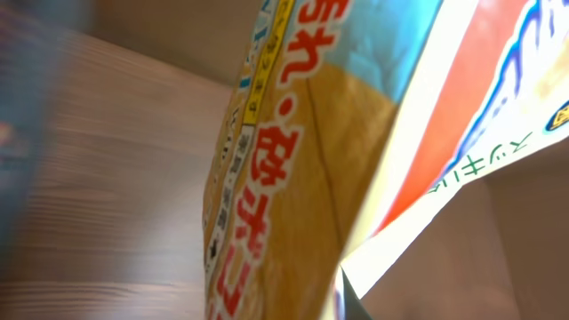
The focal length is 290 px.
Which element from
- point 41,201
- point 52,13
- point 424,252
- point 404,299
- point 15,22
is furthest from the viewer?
point 424,252

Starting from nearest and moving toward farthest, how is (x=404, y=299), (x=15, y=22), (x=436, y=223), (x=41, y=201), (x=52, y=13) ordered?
1. (x=41, y=201)
2. (x=15, y=22)
3. (x=52, y=13)
4. (x=404, y=299)
5. (x=436, y=223)

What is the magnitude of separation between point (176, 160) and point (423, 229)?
656 mm

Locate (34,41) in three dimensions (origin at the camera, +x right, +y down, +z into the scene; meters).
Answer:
(-0.376, -0.179, 0.427)

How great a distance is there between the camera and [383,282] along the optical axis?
2.121 feet

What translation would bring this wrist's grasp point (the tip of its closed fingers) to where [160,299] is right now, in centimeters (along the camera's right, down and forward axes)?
(-18.1, 16.6, 31.9)

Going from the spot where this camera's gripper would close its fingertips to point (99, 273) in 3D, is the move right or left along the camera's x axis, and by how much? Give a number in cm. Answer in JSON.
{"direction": "left", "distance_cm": 25.1}

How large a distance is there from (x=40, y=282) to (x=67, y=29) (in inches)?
14.83

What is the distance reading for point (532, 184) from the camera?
2.963ft

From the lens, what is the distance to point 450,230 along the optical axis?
0.841 m

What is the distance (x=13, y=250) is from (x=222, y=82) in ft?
1.342

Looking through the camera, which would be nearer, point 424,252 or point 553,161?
point 424,252

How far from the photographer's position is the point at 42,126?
0.401 meters

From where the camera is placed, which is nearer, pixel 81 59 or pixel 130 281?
pixel 130 281

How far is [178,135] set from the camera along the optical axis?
0.501 meters

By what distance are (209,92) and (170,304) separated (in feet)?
1.212

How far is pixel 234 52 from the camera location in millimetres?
521

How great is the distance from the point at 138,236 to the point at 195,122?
0.215 m

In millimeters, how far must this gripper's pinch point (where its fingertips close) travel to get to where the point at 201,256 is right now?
408

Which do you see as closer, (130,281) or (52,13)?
(130,281)

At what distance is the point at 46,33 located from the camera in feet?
1.441

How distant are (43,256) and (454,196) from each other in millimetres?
1005

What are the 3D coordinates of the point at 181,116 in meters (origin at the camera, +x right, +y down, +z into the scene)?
(-0.186, -0.081, 0.514)

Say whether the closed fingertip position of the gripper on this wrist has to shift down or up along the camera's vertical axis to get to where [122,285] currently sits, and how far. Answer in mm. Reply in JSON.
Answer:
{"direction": "down", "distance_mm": 138}

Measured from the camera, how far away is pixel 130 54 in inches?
19.60

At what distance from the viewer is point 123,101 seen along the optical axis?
46.9 cm

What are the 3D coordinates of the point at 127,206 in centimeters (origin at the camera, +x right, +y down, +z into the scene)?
(-23.6, 6.8, 42.8)
